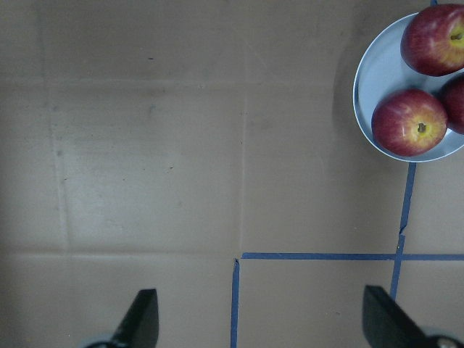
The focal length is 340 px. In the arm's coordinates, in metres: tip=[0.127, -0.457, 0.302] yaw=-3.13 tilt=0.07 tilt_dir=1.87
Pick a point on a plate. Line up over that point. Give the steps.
Plate: at (370, 80)
Spot straight below the gripper: (239, 180)
Offset right in the picture ≈ 0.168 m
Offset up in the picture ≈ 0.127 m
Picture right, in the arm's axes = (cos(yaw), sin(yaw)) = (cos(-3.13), sin(-3.13)) = (-1.000, -0.012)
Picture up, in the arm's axes = (-sin(yaw), cos(yaw)) = (0.012, -1.000)
Move = offset right × picture right + offset up × picture up = 0.168 × (-1.000, -0.012) + 0.127 × (0.012, -1.000) = (-0.166, -0.129) m
Goal = tip + move = (0.127, -0.457) + (-0.166, -0.129) = (-0.039, -0.586) m
Distance to move = √((-0.166)² + (-0.129)²) = 0.210 m
Already lined up (within 0.02 m)? 0.210 ≥ 0.02, so no
